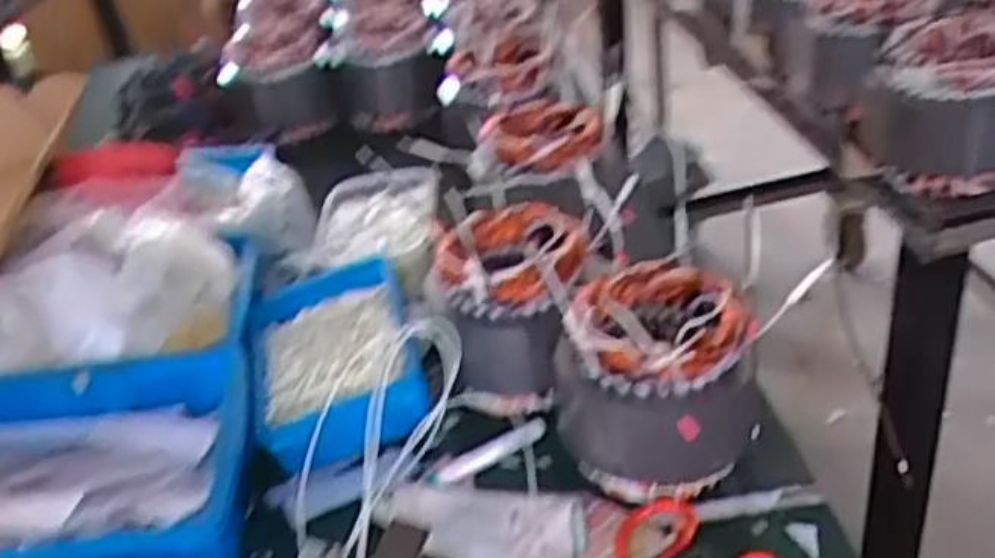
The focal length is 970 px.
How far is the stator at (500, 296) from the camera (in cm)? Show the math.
Endpoints: (513, 204), (512, 416)
Real span ~ 18.3 cm
Apparent span = sqrt((513 - 512)**2 + (416 - 204)**2) = 212 px
Depth = focal length * real span / apparent span = 970 * 18.3 / 212 = 83.7 cm
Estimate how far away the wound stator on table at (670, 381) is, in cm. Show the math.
Endpoints: (656, 260), (656, 498)
Real span ~ 18.4 cm
Apparent span = 498 - 260 = 238 px
Depth = focal length * real span / apparent span = 970 * 18.4 / 238 = 75.0 cm
